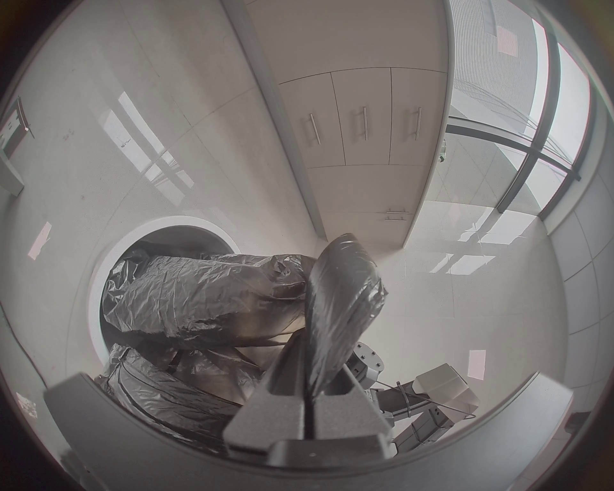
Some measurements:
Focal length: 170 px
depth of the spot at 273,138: 737 mm
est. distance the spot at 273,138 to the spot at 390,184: 670 mm
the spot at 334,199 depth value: 1044 mm
